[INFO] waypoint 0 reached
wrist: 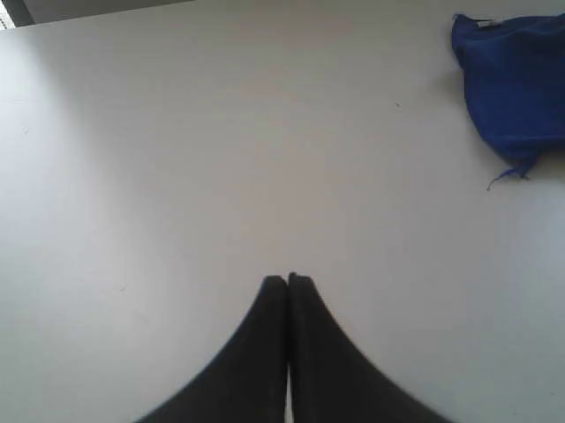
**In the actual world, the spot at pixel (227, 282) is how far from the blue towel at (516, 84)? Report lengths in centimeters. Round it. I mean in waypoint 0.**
29 cm

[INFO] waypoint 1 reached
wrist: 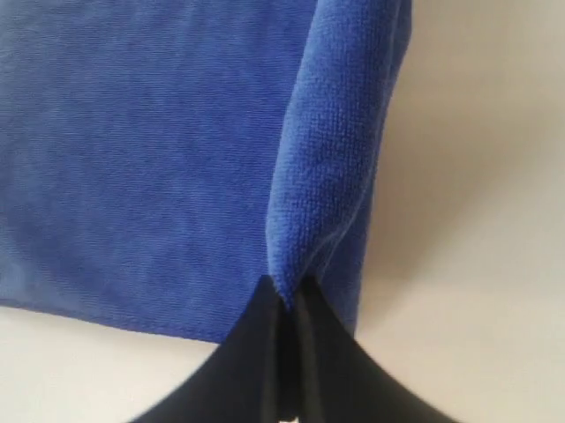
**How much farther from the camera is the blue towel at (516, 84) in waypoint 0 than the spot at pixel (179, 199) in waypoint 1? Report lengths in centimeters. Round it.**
16 cm

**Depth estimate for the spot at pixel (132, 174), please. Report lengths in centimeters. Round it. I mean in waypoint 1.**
21 cm

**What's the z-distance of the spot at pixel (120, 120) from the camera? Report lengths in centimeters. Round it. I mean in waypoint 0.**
40 cm

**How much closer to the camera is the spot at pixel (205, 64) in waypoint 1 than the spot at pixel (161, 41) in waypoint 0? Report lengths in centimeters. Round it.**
33 cm

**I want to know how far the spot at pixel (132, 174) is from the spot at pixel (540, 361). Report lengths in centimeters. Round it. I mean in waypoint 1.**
20 cm

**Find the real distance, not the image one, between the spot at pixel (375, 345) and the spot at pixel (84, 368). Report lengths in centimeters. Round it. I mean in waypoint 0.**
15 cm

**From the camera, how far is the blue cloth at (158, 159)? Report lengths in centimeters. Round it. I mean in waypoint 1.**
21 cm

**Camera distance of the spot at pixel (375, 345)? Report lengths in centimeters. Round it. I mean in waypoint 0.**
21 cm

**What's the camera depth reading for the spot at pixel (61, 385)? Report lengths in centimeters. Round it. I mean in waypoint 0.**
21 cm

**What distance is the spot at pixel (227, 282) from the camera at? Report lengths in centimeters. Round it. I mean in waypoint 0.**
25 cm

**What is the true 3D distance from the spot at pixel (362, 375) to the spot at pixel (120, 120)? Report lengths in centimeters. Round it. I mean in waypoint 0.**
38 cm

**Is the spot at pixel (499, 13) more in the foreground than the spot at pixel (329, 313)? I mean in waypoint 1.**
no

